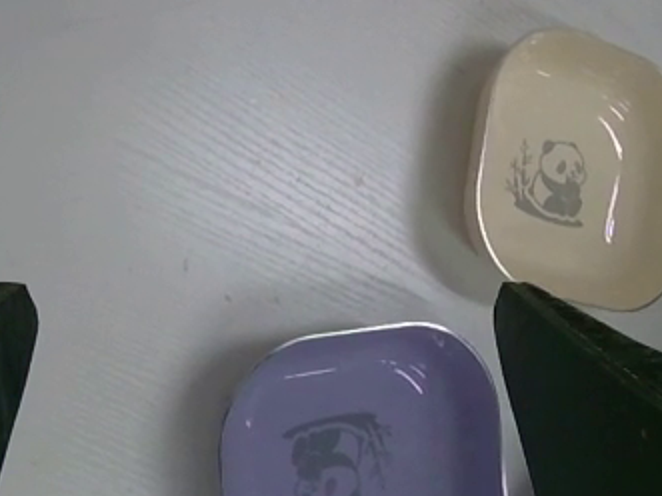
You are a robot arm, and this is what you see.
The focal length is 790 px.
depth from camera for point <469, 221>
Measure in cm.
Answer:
It's 40.3 centimeters away.
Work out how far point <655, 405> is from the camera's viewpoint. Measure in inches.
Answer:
It's roughly 3.6 inches from the lens.
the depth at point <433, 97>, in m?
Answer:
Somewhere near 0.418 meters.
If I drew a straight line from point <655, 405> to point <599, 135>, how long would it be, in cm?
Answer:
About 40.4 centimeters, straight-line.
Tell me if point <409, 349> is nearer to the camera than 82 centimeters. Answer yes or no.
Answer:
yes
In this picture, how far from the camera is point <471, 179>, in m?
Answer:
Roughly 0.400 meters from the viewpoint.
